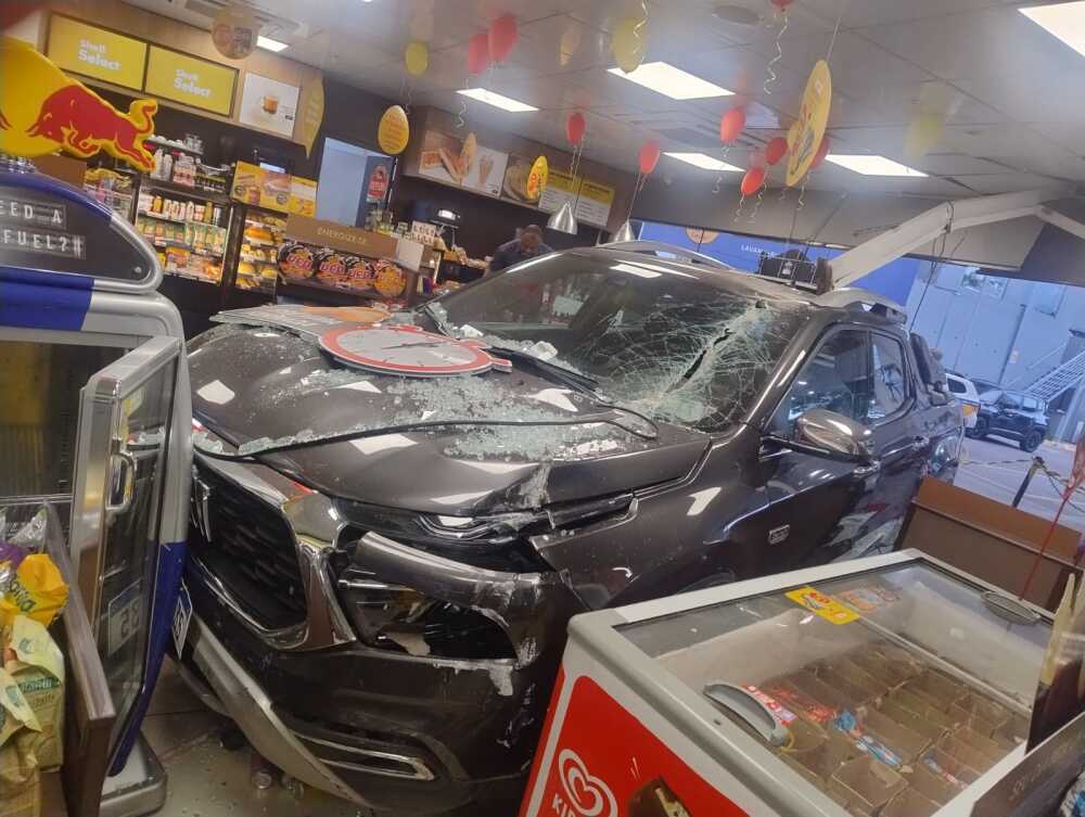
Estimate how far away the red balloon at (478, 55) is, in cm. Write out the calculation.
Edge pixels: (479, 32), (479, 74)
Real size ≈ 31.8 cm
Apparent size = 74 - 32 = 42 px
Focal length ≈ 710 px
Distance from the camera = focal length * real size / apparent size = 710 * 31.8 / 42 = 537.6 cm
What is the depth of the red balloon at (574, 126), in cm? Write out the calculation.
Edge pixels: (579, 111), (572, 144)
Real size ≈ 33.3 cm
Apparent size = sqrt((579 - 572)^2 + (144 - 111)^2) = 34 px
Distance from the camera = focal length * real size / apparent size = 710 * 33.3 / 34 = 695.4 cm
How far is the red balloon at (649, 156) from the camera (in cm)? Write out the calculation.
Edge pixels: (653, 141), (644, 175)
Real size ≈ 37.6 cm
Apparent size = sqrt((653 - 644)^2 + (175 - 141)^2) = 35 px
Distance from the camera = focal length * real size / apparent size = 710 * 37.6 / 35 = 762.7 cm
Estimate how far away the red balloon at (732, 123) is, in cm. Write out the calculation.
Edge pixels: (738, 106), (726, 143)
Real size ≈ 30.1 cm
Apparent size = sqrt((738 - 726)^2 + (143 - 106)^2) = 39 px
Distance from the camera = focal length * real size / apparent size = 710 * 30.1 / 39 = 548.0 cm
